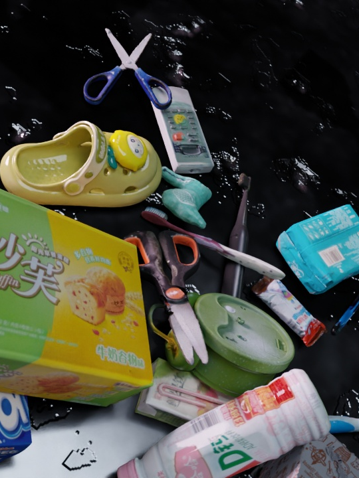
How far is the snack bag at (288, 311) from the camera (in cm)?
74.2
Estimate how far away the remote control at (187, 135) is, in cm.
81.9
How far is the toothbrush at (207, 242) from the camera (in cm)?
72.9
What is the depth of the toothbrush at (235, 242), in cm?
76.3
